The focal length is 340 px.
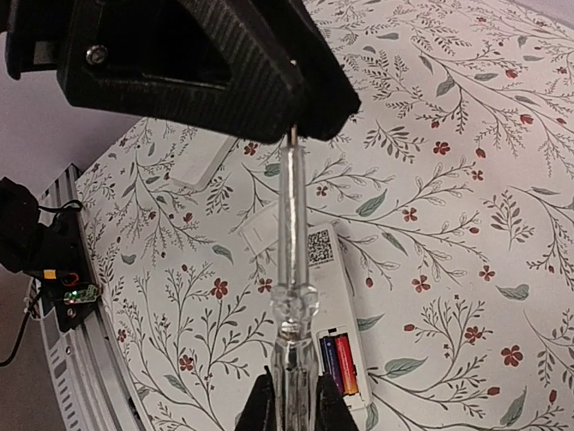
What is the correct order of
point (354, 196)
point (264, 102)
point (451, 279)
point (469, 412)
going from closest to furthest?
point (264, 102) → point (469, 412) → point (451, 279) → point (354, 196)

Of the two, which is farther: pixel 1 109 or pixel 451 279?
pixel 1 109

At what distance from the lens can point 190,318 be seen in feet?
0.998

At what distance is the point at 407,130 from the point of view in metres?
0.324

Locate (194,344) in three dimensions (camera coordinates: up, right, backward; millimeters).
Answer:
(-118, -85, -289)

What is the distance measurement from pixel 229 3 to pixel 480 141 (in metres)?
0.302

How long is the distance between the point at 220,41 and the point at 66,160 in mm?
603

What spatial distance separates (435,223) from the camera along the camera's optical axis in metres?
0.269

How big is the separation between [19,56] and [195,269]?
270 millimetres

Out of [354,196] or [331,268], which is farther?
[354,196]

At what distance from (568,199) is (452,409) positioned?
20.4 centimetres

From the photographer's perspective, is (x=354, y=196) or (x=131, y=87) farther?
(x=354, y=196)

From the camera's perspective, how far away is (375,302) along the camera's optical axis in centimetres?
25.5

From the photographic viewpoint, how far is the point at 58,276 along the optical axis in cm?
36.2

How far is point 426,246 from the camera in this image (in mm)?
263

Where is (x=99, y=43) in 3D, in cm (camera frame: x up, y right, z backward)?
(5.1, -5.6, -8.2)

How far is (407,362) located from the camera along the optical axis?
0.738 ft

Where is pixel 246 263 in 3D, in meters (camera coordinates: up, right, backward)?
(-0.044, -0.037, -0.313)

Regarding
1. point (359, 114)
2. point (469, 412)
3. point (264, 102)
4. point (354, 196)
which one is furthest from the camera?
point (359, 114)

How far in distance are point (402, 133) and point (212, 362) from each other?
0.925 feet

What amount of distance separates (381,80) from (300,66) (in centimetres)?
33.5

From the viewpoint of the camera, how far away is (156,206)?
0.393 meters

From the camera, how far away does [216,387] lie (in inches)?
10.34
